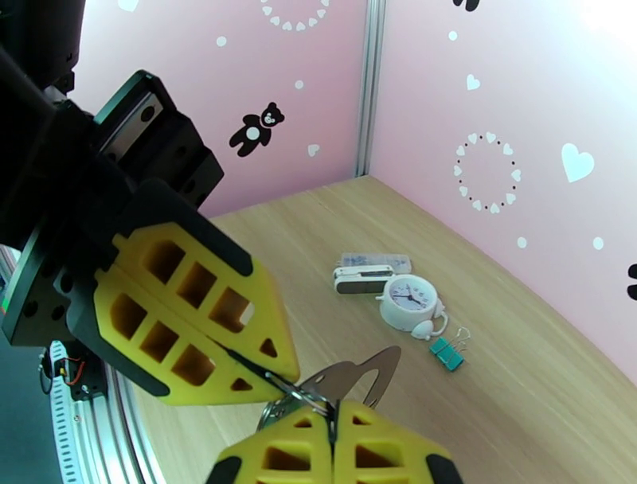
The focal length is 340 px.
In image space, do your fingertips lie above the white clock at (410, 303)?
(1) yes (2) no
(2) no
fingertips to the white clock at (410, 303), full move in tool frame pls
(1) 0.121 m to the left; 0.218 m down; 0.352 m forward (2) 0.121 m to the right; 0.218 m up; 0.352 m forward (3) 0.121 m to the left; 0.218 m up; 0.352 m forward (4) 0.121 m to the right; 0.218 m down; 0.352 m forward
(4) 0.121 m to the right; 0.218 m down; 0.352 m forward
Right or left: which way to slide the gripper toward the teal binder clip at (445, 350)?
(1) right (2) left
(1) right
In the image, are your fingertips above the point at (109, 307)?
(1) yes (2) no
(2) no
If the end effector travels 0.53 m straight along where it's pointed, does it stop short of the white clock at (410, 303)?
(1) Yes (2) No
(2) No
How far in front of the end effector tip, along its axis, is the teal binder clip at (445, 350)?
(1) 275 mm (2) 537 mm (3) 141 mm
(1) 275 mm
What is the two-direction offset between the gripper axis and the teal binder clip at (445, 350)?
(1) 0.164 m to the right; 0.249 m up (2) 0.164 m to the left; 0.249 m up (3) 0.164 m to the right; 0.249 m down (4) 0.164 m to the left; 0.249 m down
(3) 0.164 m to the right; 0.249 m down
